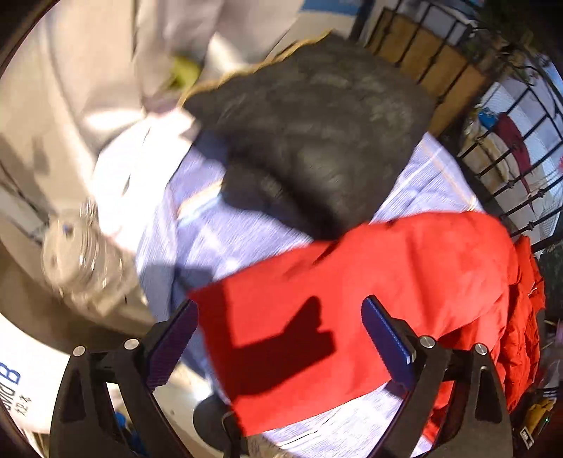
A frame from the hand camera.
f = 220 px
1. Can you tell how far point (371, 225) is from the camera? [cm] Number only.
22.6
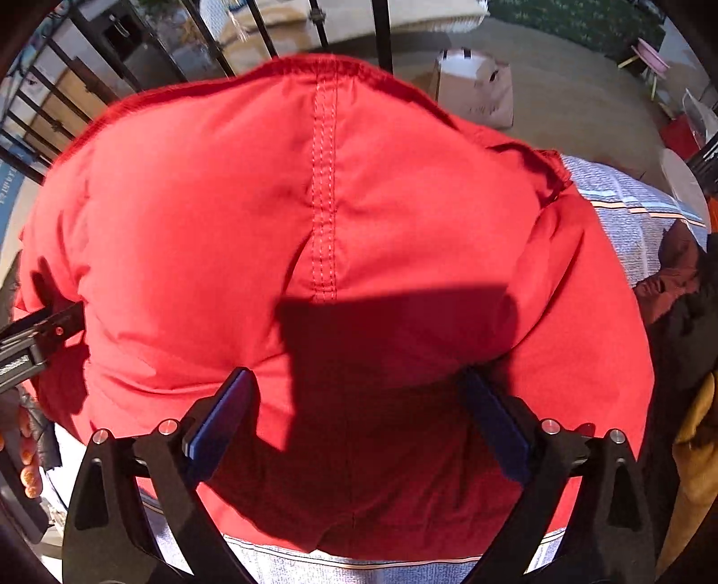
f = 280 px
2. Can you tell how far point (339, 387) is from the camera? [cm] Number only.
10.9
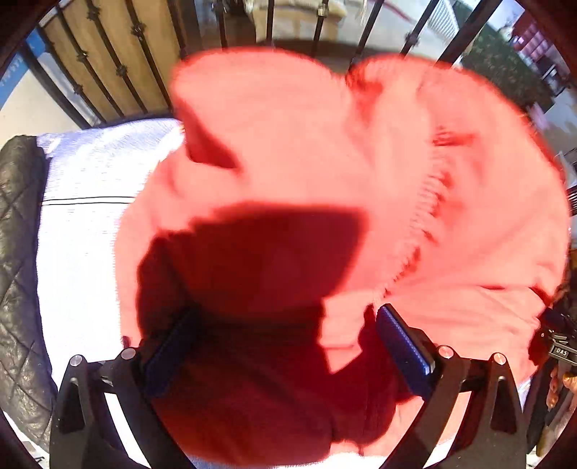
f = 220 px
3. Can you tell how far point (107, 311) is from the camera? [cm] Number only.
19.9
